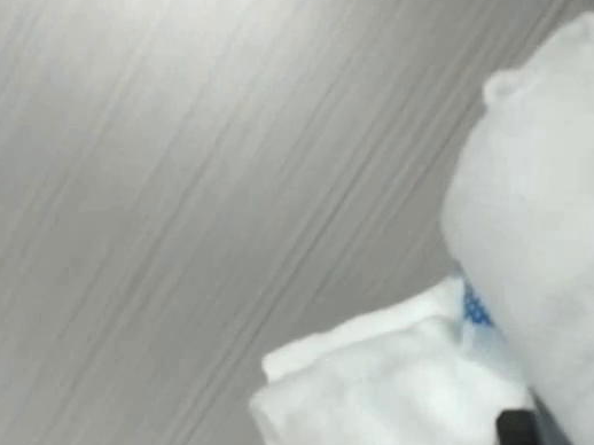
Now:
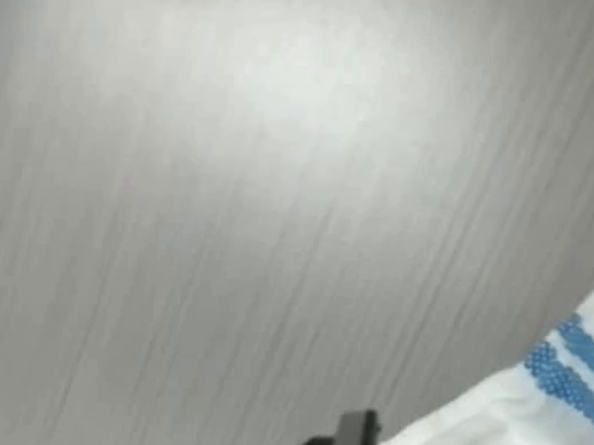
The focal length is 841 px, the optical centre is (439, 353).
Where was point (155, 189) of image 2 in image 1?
[19, 102]
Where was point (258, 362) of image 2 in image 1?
[119, 295]
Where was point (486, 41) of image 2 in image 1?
[387, 23]
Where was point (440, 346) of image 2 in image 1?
[307, 303]
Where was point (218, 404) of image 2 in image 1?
[71, 330]
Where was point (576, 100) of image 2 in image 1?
[463, 96]
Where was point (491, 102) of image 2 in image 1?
[384, 82]
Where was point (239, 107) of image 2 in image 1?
[123, 34]
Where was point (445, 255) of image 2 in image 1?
[322, 218]
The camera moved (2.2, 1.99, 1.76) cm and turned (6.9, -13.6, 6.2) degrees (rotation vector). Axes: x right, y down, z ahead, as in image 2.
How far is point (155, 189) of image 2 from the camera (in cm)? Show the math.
Same point in image 1: (19, 102)
Lens distortion: small
With the camera's turn undone = (19, 102) rotated by (-6.9, 13.6, -6.2) degrees = (236, 257)
Parallax in x = 236 − 155 = 81 px
Pixels from centre = 236 − 439 = -203 px
Depth = (focal length × move right − pixels from centre × move ahead) ÷ parallax = (841 × 2.2 − (-203) × 1.76) ÷ 81 = (1850.2 − (-357.28)) ÷ 81 = 2207.48 ÷ 81 = 27.3 cm
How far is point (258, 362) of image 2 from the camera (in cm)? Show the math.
Same point in image 1: (119, 295)
Lens distortion: small
With the camera's turn undone = (119, 295) rotated by (-6.9, 13.6, -6.2) degrees = (333, 420)
Parallax in x = 333 − 258 = 75 px
Pixels from centre = 333 − 439 = -106 px
Depth = (focal length × move right − pixels from centre × move ahead) ÷ parallax = (841 × 2.2 − (-106) × 1.76) ÷ 75 = (1850.2 − (-186.56)) ÷ 75 = 2036.76 ÷ 75 = 27.2 cm
